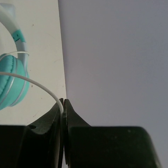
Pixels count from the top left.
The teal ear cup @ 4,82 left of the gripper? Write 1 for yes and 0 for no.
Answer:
1
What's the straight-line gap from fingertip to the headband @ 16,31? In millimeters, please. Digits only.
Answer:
163
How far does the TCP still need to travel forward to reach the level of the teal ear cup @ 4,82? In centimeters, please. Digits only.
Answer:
4.0
